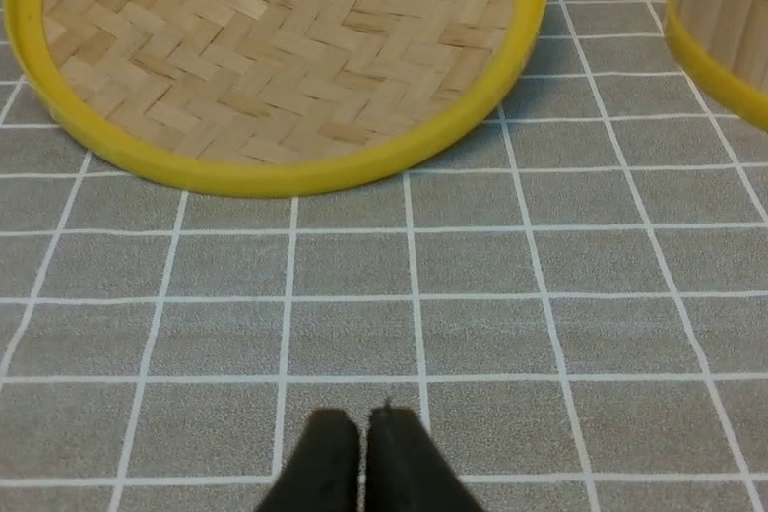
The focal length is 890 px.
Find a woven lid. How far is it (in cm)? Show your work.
Position in the image: (275, 26)
Endpoints: (11, 42), (534, 42)
Size in the image = 534 - 11 = 523 px
Physical size ~ 23.6 cm
Depth = focal length * physical size / size in the image = 890 * 23.6 / 523 = 40.2 cm
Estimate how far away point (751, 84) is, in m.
0.404
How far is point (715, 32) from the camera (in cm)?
41.6
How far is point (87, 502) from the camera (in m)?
0.262
